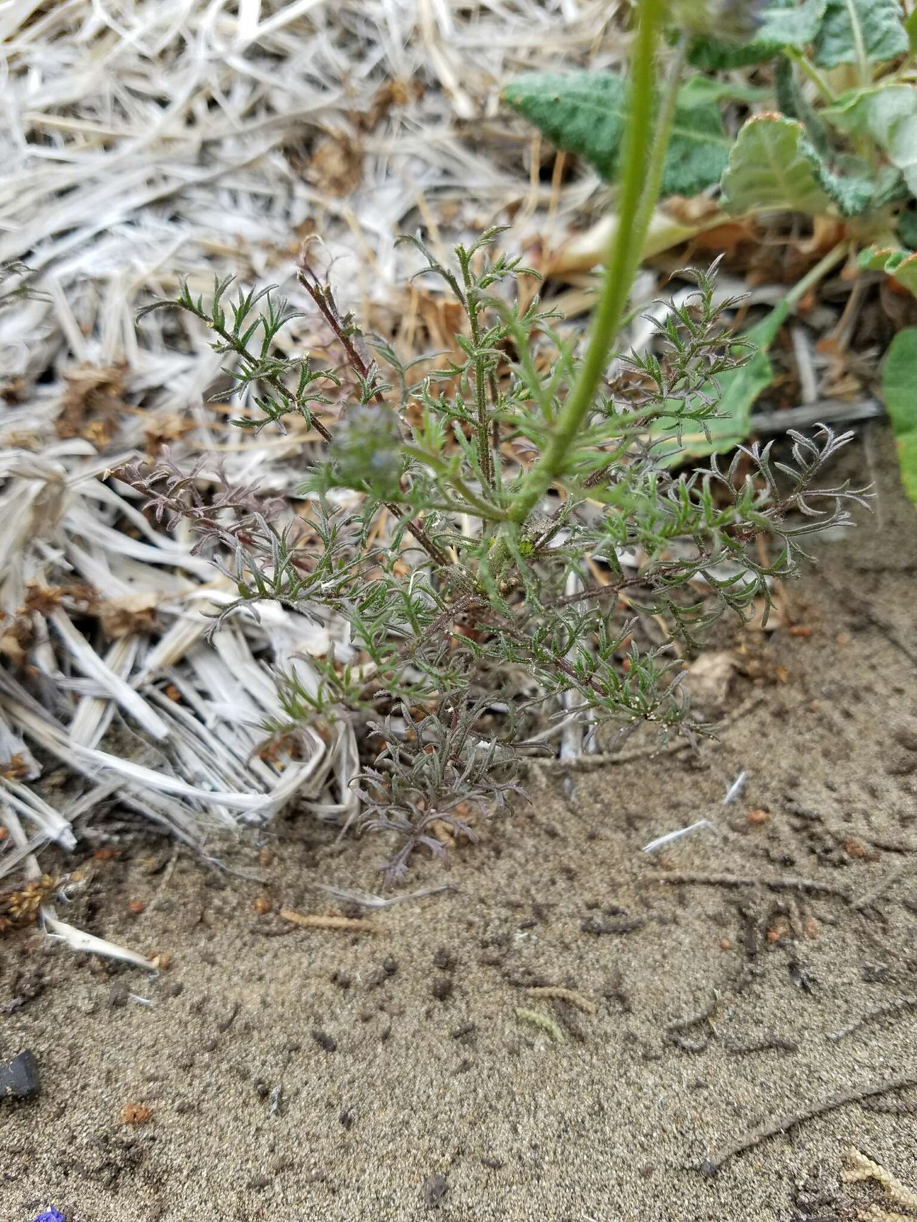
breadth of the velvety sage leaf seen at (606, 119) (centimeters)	3
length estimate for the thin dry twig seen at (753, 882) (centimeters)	5
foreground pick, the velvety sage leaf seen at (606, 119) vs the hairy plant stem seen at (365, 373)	hairy plant stem
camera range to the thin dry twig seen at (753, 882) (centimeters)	30
